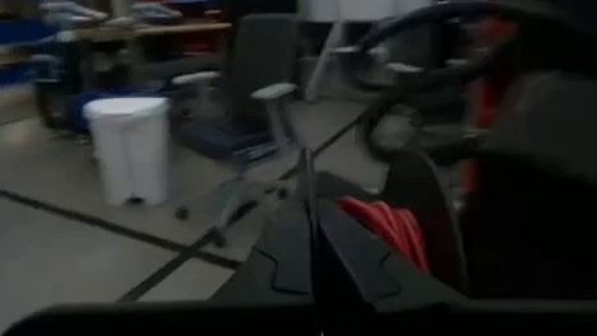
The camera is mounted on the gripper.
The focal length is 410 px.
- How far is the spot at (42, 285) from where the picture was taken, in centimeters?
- Maybe 174.3 cm.
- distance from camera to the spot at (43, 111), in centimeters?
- Maybe 361.4 cm.
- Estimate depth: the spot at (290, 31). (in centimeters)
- 201.8 cm from the camera.
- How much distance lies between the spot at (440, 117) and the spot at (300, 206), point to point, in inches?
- About 117.2 in, straight-line.
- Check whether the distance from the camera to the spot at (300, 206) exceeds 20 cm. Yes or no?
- No.
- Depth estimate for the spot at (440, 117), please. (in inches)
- It's 113.6 in away.
